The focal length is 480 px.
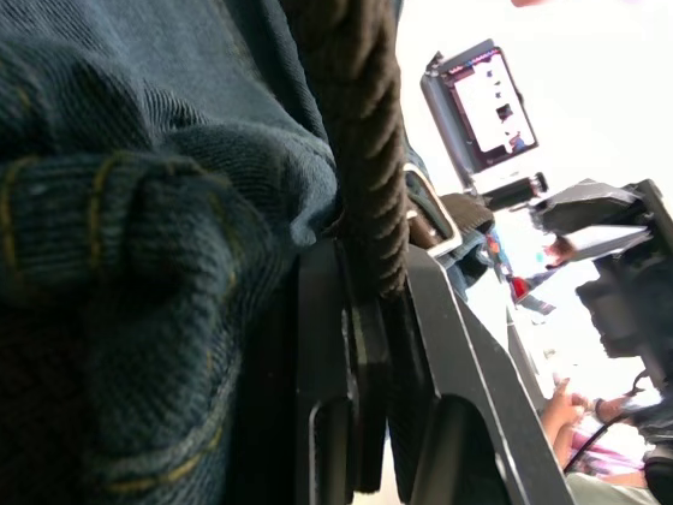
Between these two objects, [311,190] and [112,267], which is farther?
[311,190]

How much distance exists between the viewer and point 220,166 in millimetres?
81

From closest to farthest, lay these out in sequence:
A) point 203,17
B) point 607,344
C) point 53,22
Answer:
point 53,22, point 203,17, point 607,344

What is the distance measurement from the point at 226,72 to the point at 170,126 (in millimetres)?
45

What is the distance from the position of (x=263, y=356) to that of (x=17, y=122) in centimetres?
4.1

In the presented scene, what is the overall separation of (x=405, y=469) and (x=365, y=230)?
3.4 cm

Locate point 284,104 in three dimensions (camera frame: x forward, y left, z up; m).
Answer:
(0.141, 0.016, 0.045)

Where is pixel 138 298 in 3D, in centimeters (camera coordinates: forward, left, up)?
(5.4, 2.3, -0.5)

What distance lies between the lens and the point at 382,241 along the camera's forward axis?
0.208 ft

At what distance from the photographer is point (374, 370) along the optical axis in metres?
0.062

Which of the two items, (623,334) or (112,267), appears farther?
(623,334)

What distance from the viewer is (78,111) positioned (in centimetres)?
6.0

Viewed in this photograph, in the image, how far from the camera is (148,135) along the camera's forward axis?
71mm

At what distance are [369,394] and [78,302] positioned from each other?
3.8 centimetres

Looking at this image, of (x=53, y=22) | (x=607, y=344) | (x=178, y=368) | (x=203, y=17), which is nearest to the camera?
(x=178, y=368)

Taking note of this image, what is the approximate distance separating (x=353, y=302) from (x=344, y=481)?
0.93 inches

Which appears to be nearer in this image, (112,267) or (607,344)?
(112,267)

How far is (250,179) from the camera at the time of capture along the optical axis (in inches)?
3.21

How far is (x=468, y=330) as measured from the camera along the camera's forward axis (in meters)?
0.066

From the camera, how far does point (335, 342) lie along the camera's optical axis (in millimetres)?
61

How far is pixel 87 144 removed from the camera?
6.1 cm

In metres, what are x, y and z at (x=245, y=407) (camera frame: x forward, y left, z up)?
(0.057, 0.011, -0.019)

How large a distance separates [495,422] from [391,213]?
0.028m
